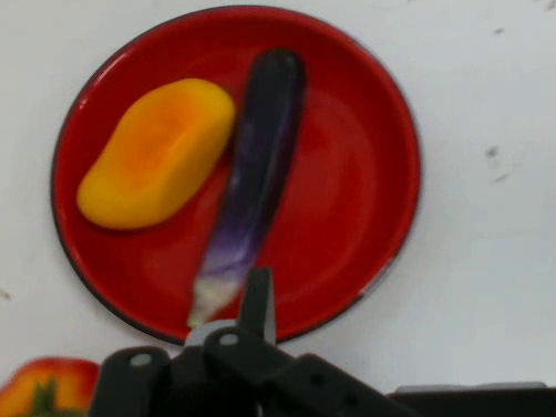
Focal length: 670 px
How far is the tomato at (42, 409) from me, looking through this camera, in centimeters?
36.2 cm.

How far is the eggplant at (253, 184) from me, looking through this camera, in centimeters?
42.1 cm.

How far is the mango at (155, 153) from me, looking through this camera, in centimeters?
41.5 cm.

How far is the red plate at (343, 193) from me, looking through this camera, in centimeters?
44.7 cm.

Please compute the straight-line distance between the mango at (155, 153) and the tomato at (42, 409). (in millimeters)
159 mm.

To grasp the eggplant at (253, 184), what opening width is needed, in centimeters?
3.5 cm.

